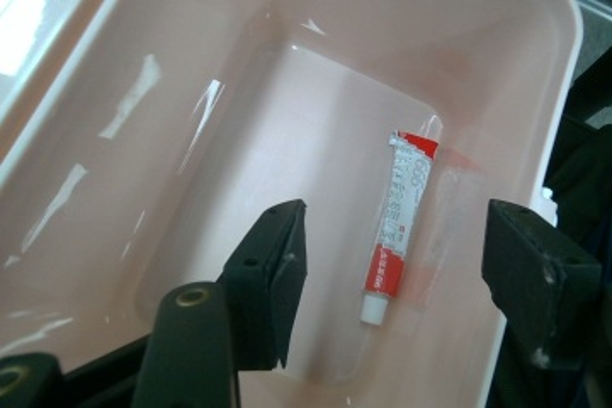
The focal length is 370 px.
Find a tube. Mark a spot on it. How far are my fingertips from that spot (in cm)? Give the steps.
Where the fingertips would meet: at (392, 228), depth ~ 11.4 cm
Tube: at (417, 148), depth ~ 25.9 cm
Forward = object depth - fingertip depth = 25.9 - 11.4 = 14.5 cm
Right of the fingertips ~ 3.0 cm
Down from the fingertips ~ -4.6 cm
Total distance = sqrt(forward**2 + right**2 + down**2) = sqrt(14.5**2 + 3.0**2 + (-4.6)**2) = 15.5 cm
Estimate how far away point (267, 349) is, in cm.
7.4
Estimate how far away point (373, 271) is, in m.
0.238
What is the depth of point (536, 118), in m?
0.151
